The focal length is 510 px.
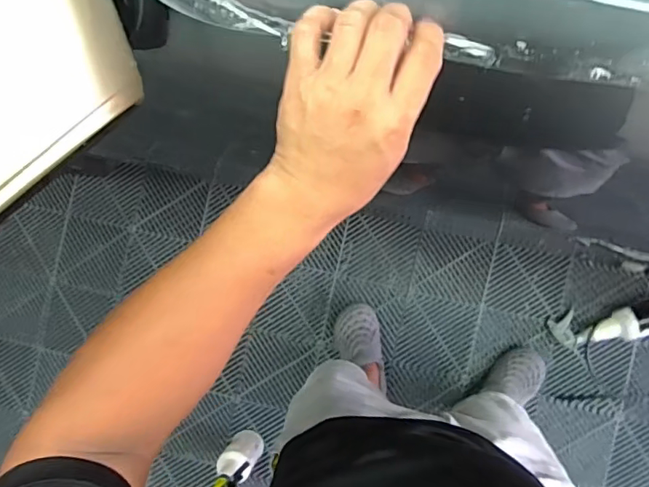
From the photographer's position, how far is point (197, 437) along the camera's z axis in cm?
137.2

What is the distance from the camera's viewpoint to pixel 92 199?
5.120ft

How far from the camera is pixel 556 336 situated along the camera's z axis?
4.219 ft

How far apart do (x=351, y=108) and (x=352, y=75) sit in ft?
0.06

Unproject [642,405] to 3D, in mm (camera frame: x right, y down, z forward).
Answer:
(781, 398, 1247)

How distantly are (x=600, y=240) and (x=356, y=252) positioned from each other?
1.959 ft

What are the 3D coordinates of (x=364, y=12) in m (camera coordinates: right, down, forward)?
(0.022, -0.127, 0.289)

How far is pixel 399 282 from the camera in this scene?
1350 millimetres

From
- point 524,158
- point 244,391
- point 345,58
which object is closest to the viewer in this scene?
point 345,58

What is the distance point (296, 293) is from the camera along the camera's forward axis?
54.54 inches

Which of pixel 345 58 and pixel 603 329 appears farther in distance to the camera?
pixel 603 329

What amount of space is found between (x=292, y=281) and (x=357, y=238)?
0.21 metres

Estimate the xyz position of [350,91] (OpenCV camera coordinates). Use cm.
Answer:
(1.5, -8.6, 29.8)

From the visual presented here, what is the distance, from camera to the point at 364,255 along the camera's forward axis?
1.36 m

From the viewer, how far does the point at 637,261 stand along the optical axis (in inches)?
48.55

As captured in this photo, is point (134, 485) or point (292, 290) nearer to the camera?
point (134, 485)

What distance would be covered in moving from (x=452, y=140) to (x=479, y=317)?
1.486 feet

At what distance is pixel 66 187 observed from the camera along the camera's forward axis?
1500mm

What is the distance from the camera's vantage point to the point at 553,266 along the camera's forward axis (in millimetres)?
1300

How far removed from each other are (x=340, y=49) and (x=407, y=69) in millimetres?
40

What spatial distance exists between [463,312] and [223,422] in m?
0.71

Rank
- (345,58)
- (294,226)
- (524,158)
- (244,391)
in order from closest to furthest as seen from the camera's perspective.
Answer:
(345,58) → (294,226) → (524,158) → (244,391)
